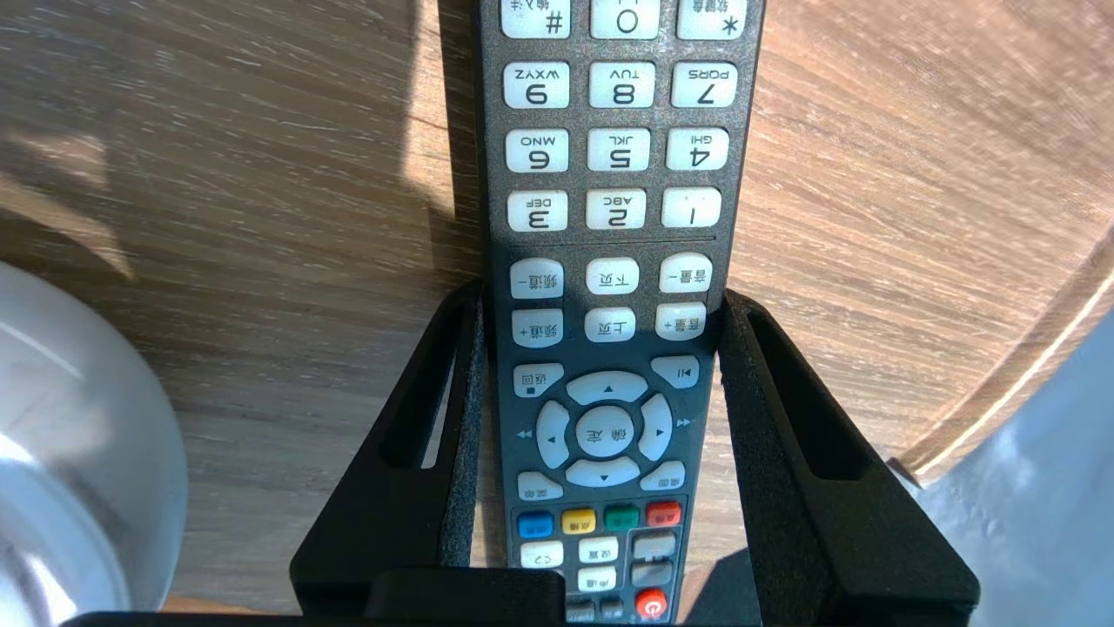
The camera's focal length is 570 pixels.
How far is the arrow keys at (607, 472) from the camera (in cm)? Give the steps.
Real size ≈ 1.8 cm
Edge pixels: (565, 475), (638, 470)
Size in pixels = √((638 - 565)² + (475 - 470)²) = 73 px
Depth = focal length · real size / size in pixels = 570 · 1.8 / 73 = 14.1 cm
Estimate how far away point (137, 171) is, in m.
0.103
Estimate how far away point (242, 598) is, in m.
0.146
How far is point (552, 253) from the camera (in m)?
0.118
